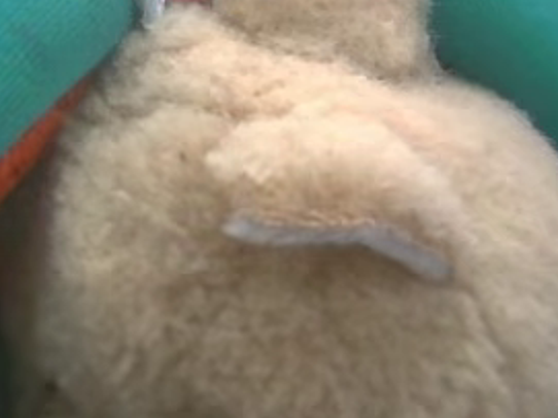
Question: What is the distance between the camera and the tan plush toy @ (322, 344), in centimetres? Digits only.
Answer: 6.4

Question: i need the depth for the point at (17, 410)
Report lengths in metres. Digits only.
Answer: 0.073

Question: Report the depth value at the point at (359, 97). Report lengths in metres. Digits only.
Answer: 0.072

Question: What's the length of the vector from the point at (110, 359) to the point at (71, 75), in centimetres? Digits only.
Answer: 2.5

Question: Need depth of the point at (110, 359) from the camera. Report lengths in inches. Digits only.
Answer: 2.6

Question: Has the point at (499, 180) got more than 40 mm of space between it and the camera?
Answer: Yes

